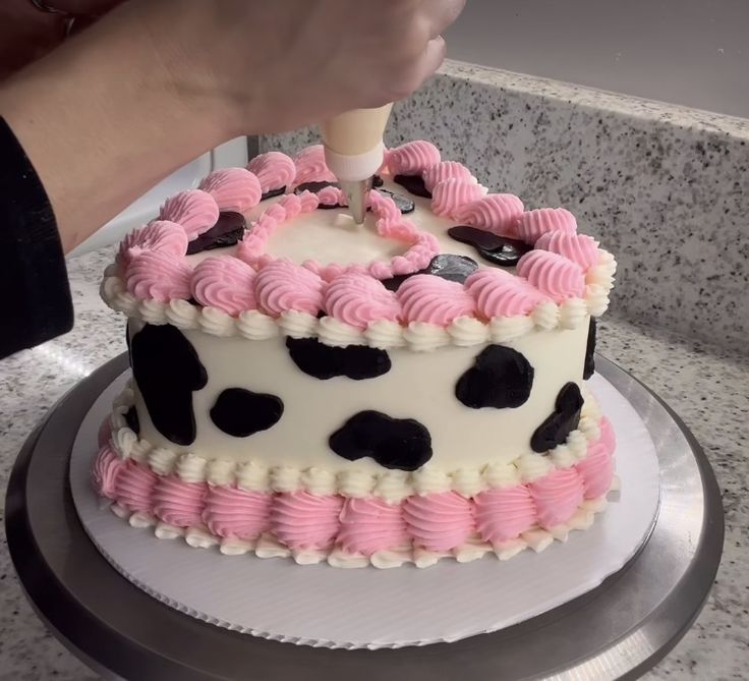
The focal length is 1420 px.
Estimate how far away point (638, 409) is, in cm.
68.6
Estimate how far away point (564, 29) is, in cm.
79.4
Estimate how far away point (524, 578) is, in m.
0.576
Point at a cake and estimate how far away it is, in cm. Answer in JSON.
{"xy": [356, 369], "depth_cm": 57.0}
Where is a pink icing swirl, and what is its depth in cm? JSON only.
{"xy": [502, 293], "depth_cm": 57.2}
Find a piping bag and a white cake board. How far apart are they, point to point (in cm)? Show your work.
Piping bag: at (355, 153), depth ~ 58.6 cm
White cake board: at (371, 587), depth ~ 57.4 cm
Gap in the image plane ~ 17.7 cm
Depth gap = 58.6 - 57.4 = 1.2 cm
Straight-line distance = sqrt(gap in the image plane**2 + depth gap**2) = sqrt(17.7**2 + 1.2**2) = 17.7 cm
